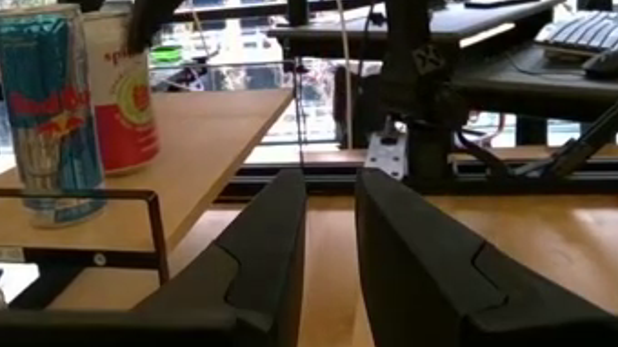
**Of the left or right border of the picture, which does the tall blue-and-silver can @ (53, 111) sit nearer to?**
left

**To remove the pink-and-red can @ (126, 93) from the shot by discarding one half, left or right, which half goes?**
left

